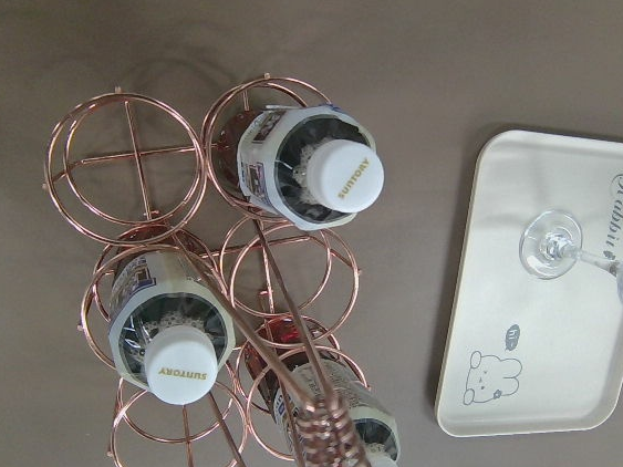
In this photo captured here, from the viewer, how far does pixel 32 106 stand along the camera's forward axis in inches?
14.72

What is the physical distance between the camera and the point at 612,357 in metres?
0.563

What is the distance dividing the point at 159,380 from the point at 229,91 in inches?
9.63

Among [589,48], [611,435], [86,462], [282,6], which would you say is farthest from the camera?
[611,435]

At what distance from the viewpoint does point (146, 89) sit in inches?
15.38

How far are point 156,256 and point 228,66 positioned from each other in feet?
0.539

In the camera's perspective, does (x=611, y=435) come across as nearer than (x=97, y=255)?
No

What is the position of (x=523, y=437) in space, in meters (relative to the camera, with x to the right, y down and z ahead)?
(0.232, 0.223, 0.559)

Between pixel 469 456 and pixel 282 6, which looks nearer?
pixel 282 6

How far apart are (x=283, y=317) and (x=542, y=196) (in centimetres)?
27.3

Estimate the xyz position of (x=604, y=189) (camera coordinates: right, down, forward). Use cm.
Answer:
(29.0, -4.3, 51.2)

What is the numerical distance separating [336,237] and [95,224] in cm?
19.7

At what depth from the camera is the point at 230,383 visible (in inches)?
18.11

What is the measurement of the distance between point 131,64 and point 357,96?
0.180m

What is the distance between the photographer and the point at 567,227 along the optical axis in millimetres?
506

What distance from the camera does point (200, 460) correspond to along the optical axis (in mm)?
469

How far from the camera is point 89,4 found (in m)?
0.369

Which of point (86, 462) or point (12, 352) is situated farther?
point (86, 462)

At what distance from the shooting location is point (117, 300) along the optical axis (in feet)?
0.959

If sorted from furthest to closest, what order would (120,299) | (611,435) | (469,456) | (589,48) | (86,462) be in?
(611,435) > (469,456) > (589,48) > (86,462) > (120,299)

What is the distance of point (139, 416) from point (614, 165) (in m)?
0.505

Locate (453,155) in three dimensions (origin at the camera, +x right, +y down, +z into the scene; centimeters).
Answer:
(12.7, -7.0, 46.6)

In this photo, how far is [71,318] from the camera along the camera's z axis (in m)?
0.413
